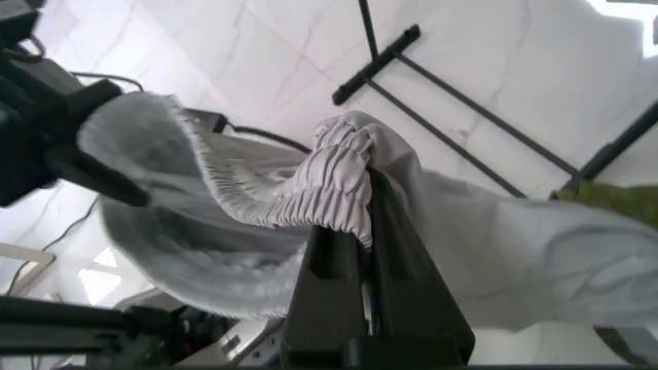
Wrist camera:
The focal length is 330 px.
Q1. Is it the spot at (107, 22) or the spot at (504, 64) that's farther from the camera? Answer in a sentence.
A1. In this photo, of the spot at (107, 22) and the spot at (504, 64), the more distant one is the spot at (107, 22).

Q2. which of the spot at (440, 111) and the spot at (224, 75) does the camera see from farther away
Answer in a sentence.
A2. In this photo, of the spot at (440, 111) and the spot at (224, 75), the more distant one is the spot at (224, 75).

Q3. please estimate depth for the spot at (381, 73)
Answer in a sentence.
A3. In this image, the depth of the spot at (381, 73) is roughly 1.186 m.

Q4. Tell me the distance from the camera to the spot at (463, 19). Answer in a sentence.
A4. Relative to the camera, the spot at (463, 19) sits at a depth of 1.172 m.

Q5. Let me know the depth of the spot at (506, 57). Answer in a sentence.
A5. The z-distance from the camera to the spot at (506, 57) is 1.069 m.

